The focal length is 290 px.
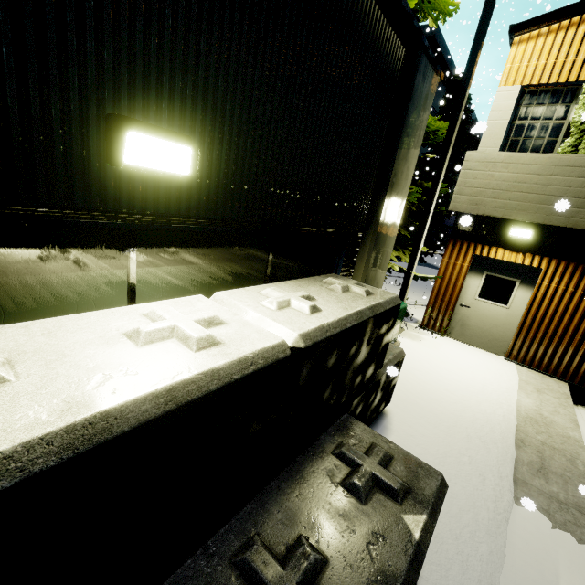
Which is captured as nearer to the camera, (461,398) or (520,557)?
(520,557)

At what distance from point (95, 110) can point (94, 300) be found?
47.1 inches

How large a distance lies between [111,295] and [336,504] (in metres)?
2.12

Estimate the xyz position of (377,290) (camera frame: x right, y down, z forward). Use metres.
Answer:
(0.98, -0.03, 3.36)

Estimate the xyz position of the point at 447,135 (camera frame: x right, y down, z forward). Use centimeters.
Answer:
(358, -362, 675)

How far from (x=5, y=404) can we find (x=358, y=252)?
4.45 meters

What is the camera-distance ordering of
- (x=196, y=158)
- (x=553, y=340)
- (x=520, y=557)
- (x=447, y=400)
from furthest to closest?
(x=553, y=340) > (x=447, y=400) > (x=520, y=557) > (x=196, y=158)

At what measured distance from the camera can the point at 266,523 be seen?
1713 mm

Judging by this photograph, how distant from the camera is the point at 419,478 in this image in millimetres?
2197

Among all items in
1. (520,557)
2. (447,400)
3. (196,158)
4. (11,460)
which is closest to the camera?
(11,460)

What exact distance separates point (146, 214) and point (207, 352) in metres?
1.16

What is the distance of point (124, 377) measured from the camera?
3.96ft

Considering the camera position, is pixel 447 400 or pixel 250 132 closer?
pixel 250 132

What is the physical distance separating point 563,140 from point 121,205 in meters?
9.22

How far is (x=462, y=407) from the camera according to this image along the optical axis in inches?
199

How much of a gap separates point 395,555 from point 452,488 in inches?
90.5

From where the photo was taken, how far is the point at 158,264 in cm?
235

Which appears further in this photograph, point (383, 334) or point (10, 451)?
point (383, 334)

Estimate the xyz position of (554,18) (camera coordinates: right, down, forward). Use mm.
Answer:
(5687, -5945, 6352)

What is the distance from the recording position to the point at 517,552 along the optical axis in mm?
2951

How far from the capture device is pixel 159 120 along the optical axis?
191cm

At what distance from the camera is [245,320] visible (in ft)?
6.38

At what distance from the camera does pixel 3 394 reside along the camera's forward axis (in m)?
1.01
